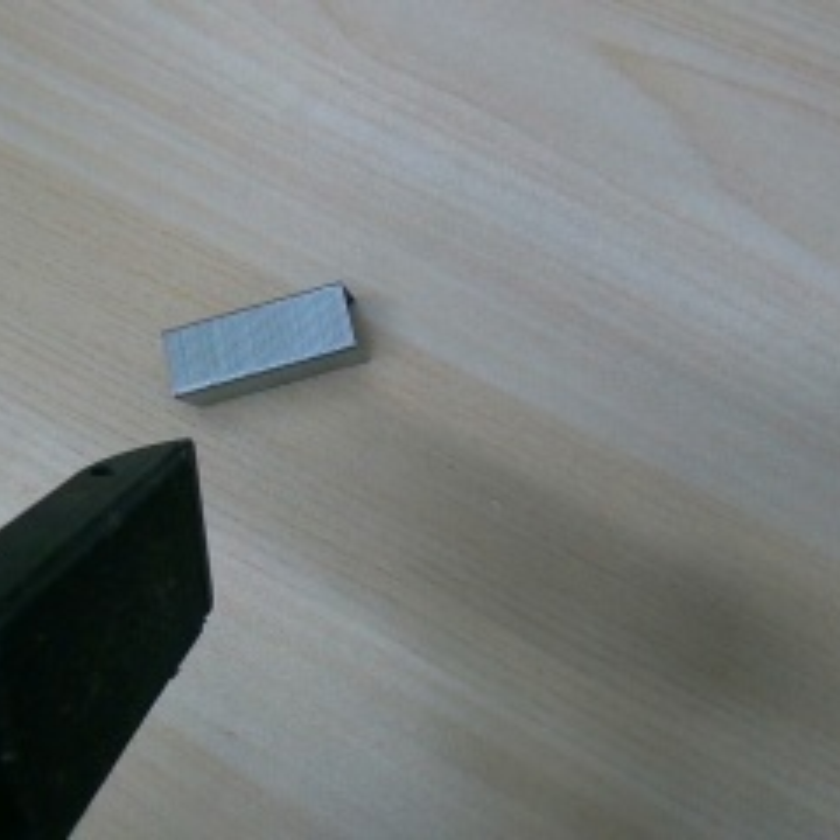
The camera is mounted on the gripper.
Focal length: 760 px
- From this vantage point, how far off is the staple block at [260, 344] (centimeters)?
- Its depth is about 13.2 cm.
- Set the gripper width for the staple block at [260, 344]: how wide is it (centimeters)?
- Roughly 1.4 cm.
